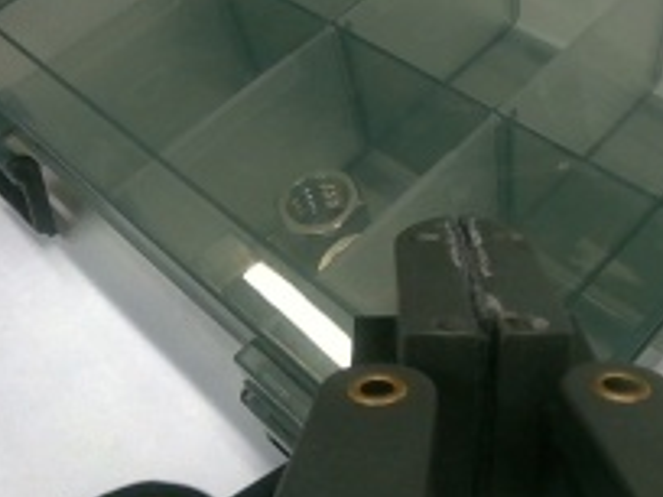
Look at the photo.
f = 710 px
1. From the camera, how far is the box @ [433, 92]?
(A) 6.0 inches (B) 3.5 inches (C) 10.3 inches
A
2. From the camera, how far is the spot at pixel [440, 151]?
(A) 6.6 inches (B) 12.9 inches
A
3. From the camera, how far is the spot at pixel [277, 89]?
(A) 3.6 inches (B) 11.6 inches (C) 6.4 inches
C
4. From the camera, how far is the spot at pixel [459, 420]?
(A) 5.8 inches (B) 3.1 inches
B
5. From the camera, how far is the spot at pixel [222, 378]?
(A) 25.4 inches (B) 6.5 inches (C) 12.9 inches
B
